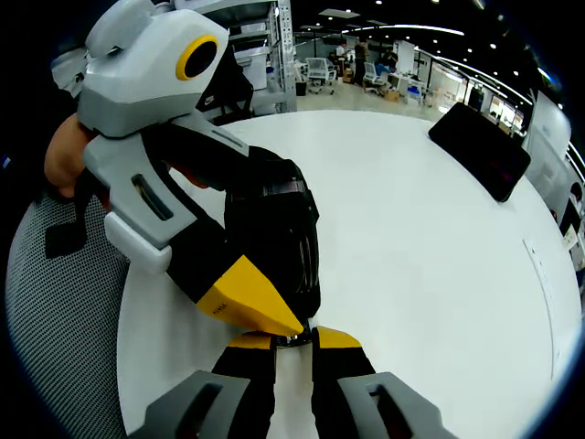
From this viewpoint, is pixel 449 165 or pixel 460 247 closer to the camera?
pixel 460 247

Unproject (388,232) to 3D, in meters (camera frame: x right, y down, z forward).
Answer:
(0.094, 0.001, 0.180)

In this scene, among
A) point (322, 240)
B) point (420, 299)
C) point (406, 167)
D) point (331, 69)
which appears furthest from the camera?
point (331, 69)

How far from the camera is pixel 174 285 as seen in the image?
158mm

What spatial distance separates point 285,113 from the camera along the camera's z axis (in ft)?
1.40

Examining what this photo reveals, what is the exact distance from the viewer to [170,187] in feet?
0.26

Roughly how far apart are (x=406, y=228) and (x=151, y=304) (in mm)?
275

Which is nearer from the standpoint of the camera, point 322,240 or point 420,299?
point 420,299

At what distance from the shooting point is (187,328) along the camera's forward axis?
13.2cm

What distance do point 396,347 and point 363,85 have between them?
4.80 metres

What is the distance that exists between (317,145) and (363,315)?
267mm

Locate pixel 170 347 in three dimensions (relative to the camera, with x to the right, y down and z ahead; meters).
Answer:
(-0.108, 0.100, 0.120)

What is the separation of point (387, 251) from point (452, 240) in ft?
0.30

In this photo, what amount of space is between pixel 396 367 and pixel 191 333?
0.542 feet

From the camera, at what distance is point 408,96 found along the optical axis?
2836 mm

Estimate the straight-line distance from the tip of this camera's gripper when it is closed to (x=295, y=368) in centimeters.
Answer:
3.8

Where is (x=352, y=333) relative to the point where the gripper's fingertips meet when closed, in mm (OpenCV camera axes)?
(39, 14, 1)

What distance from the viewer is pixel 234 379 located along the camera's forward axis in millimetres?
50

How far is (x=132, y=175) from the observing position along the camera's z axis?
6.5 centimetres

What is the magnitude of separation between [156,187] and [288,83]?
1.24 m

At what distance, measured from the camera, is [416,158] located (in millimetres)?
267

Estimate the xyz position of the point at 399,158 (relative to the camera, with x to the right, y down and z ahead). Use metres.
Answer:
(0.171, -0.119, 0.266)

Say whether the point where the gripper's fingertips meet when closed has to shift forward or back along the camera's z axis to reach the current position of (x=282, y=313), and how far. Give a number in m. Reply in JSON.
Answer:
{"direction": "back", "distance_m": 0.037}

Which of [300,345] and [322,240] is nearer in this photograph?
[300,345]

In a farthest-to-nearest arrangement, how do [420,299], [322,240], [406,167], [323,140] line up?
[323,140]
[406,167]
[322,240]
[420,299]

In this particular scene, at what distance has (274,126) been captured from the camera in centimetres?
37.3

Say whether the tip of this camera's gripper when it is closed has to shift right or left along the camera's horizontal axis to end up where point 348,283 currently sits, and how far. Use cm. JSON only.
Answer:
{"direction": "right", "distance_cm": 4.1}
